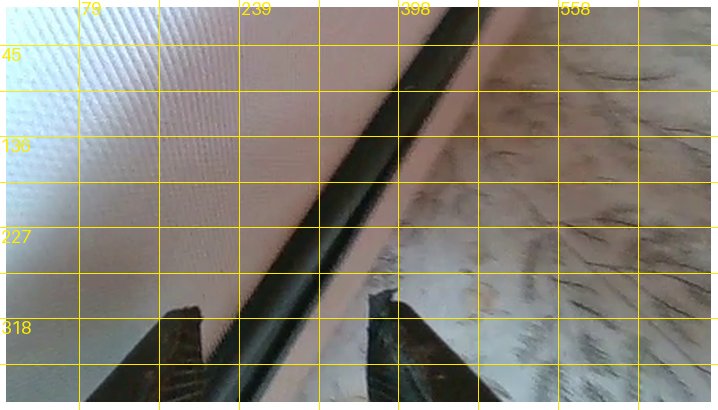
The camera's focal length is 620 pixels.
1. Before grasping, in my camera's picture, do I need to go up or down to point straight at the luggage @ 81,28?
up
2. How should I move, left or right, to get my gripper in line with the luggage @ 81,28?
left
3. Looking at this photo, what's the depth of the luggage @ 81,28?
8.1 cm
